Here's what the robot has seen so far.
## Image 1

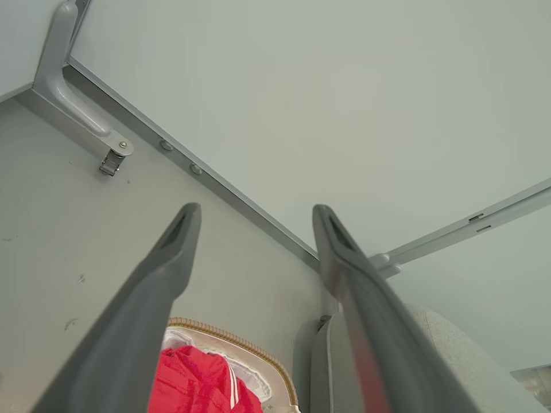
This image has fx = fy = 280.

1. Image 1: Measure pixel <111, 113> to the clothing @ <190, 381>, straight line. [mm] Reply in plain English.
Roughly 703 mm.
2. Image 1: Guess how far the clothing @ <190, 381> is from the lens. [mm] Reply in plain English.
360 mm, roughly.
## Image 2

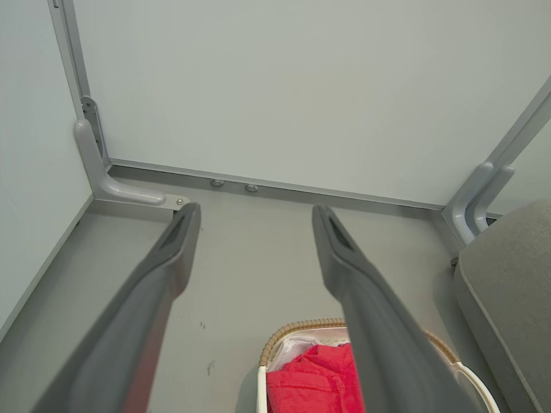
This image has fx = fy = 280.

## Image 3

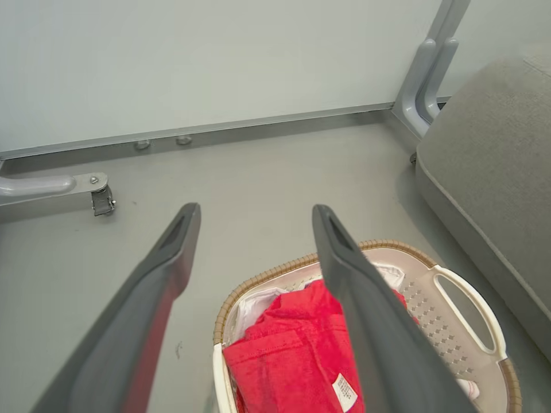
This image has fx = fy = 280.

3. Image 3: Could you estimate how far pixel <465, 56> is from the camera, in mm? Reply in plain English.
Approximately 753 mm.
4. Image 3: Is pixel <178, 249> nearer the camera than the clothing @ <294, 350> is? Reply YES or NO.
YES
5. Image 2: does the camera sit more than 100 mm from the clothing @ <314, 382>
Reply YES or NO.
YES
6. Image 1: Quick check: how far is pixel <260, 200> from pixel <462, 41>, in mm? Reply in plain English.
That's roughly 554 mm.
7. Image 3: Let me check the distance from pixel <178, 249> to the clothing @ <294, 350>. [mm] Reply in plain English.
Around 262 mm, point to point.
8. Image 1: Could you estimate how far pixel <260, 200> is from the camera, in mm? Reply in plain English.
815 mm.
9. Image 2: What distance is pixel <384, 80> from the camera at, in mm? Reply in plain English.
Roughly 630 mm.
